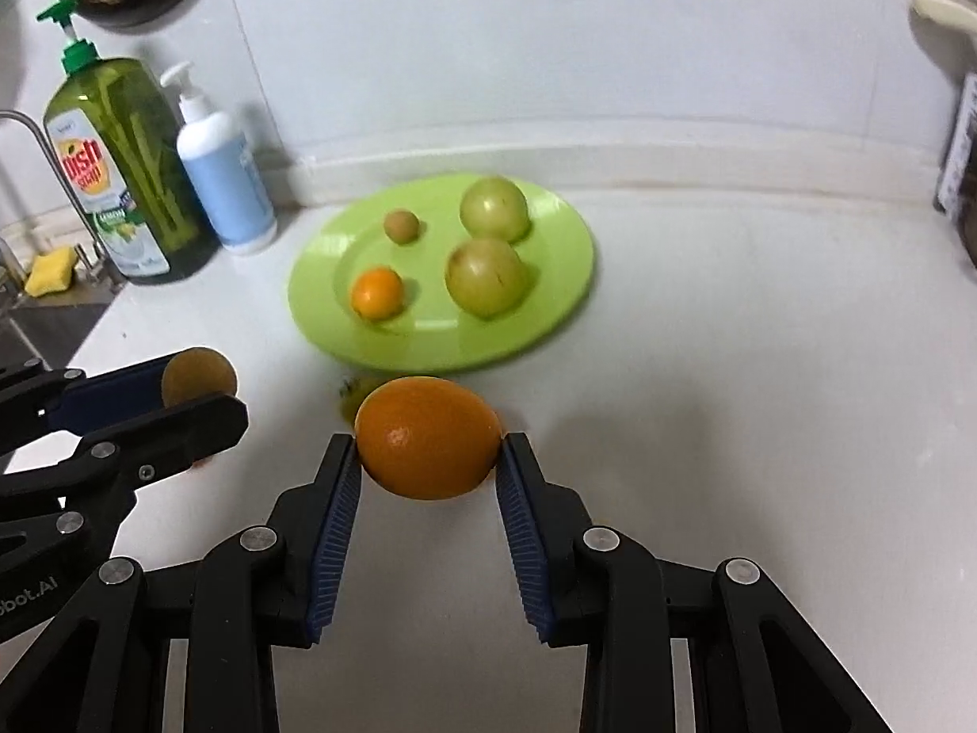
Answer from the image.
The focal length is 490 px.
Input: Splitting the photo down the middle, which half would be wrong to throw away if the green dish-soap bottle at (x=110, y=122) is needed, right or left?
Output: Left
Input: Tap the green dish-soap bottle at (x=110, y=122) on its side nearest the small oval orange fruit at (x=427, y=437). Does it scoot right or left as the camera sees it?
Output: Left
